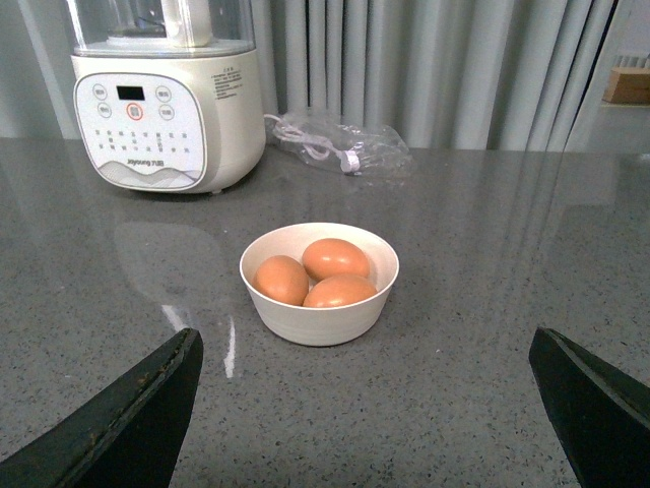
Centering the tool tip on the round white bowl located at <320, 316> calls for a sideways translation of 0.012 metres to the left.
The distance from the fingertips to the top egg located at <336, 257> is 0.222 metres.
Looking through the camera, the round white bowl located at <320, 316> is about 0.258 metres away.
